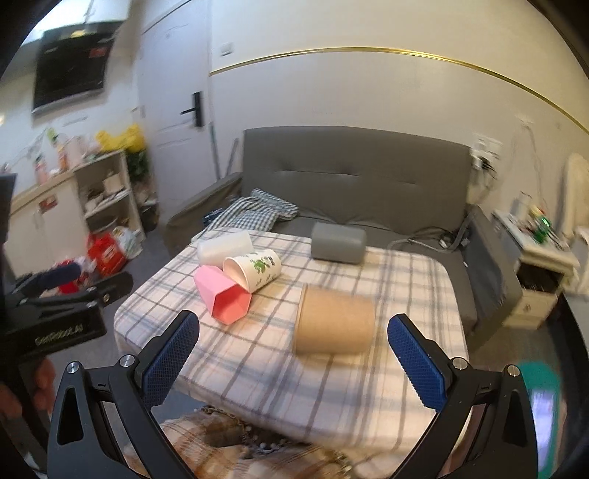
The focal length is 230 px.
is the surface at (143, 151) behind the grey cup at (338, 243) depth-wise
yes
Estimate depth: the white printed paper cup at (254, 271). Answer in a sentence.
Measured from the camera, the white printed paper cup at (254, 271) is 34.9 cm away.
Could you work out the distance between the white plastic cup at (225, 247) and the surface at (466, 209)? Answer in a sentence.
The white plastic cup at (225, 247) and the surface at (466, 209) sit about 102.1 cm from each other.
From the camera, how far is the plaid cloth at (374, 387)? Answer in a sentence.
The distance between the lens and the plaid cloth at (374, 387) is 22.4 cm.
Need depth of the brown paper cup at (333, 321) from the camera. Answer in a sentence.
Seen from the camera, the brown paper cup at (333, 321) lies at a depth of 24.0 cm.
Is the pink faceted cup at (223, 295) at a shallower depth than the white plastic cup at (225, 247)?
yes
